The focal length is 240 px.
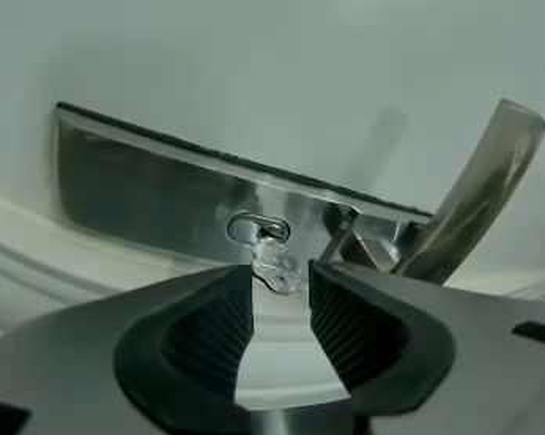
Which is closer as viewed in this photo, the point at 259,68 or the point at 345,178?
the point at 259,68

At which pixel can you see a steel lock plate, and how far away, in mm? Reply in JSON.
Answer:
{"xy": [152, 182], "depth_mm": 113}

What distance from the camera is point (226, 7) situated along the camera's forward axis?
0.075 metres

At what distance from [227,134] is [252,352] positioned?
0.154m

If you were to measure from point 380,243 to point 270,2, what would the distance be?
6.21 inches

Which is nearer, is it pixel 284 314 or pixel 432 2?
pixel 432 2

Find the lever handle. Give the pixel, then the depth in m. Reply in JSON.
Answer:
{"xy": [482, 182], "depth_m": 0.083}

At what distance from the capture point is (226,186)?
0.120 m

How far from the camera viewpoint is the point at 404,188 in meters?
0.155

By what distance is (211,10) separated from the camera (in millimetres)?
75

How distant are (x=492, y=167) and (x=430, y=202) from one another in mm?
97

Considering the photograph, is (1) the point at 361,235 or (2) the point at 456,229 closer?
(2) the point at 456,229

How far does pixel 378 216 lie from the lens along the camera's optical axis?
0.146m

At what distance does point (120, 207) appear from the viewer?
0.391 feet

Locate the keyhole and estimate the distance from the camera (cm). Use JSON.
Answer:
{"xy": [257, 227], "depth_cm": 13.9}

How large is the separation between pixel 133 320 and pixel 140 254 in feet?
0.330

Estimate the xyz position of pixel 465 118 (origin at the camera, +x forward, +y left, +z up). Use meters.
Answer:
(0.131, -0.139, 0.062)

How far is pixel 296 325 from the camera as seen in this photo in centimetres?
17.7

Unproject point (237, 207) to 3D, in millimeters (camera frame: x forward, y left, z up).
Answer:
(129, 19, 5)

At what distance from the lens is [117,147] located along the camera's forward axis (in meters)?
0.098

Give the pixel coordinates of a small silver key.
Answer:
(278, 263)
